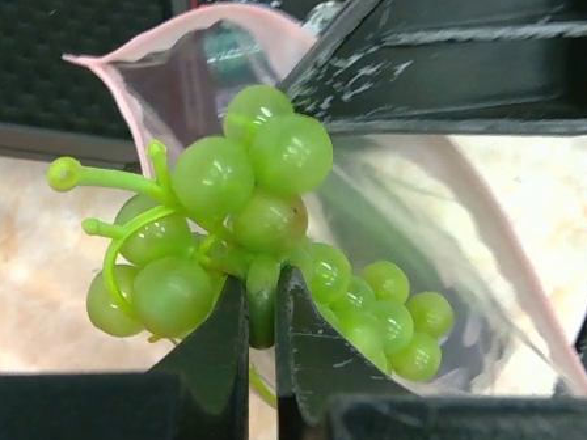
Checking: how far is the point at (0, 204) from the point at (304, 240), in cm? around 44.3 cm
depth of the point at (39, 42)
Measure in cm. around 42.3 cm
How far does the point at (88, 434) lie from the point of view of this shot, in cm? around 3.2 cm
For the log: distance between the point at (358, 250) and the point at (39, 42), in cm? around 35.4 cm
